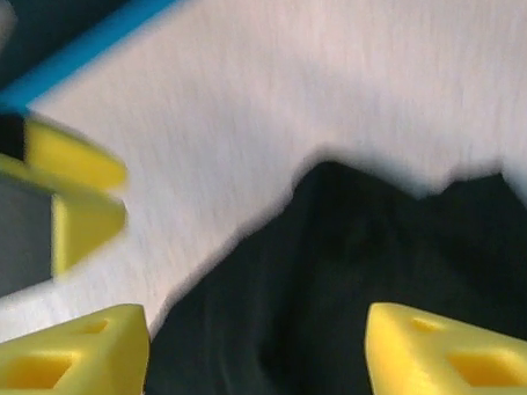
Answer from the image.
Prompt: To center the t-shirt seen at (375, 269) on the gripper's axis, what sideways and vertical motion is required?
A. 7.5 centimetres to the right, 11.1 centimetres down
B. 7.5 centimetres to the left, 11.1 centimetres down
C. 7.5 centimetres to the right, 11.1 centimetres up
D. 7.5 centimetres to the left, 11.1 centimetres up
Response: A. 7.5 centimetres to the right, 11.1 centimetres down

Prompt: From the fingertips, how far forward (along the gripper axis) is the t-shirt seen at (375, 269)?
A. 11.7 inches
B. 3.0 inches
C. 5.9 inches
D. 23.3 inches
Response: C. 5.9 inches

